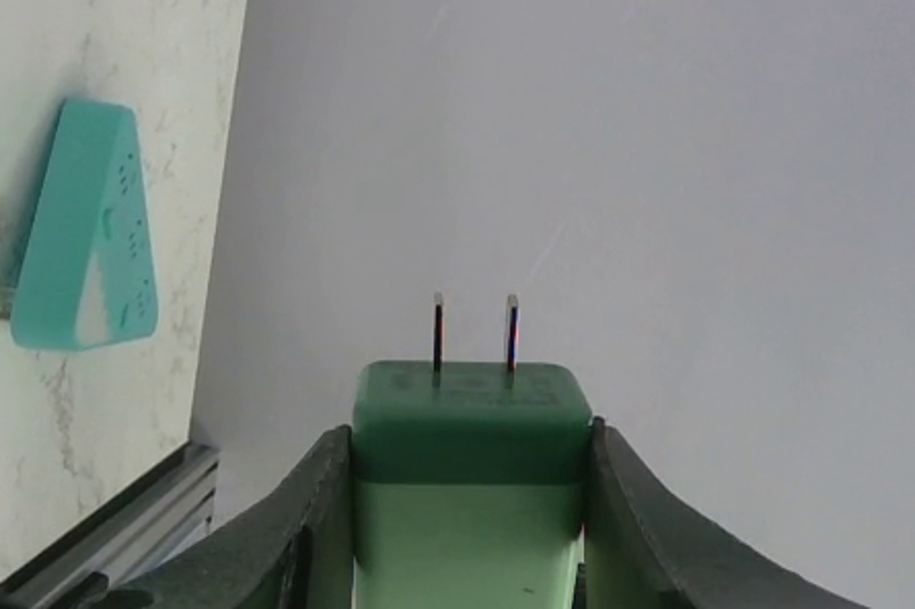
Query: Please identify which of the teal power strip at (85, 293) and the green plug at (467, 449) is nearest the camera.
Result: green plug
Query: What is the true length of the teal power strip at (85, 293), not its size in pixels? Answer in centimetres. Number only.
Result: 12.9
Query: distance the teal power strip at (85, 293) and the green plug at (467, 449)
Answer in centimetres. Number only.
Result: 32.8
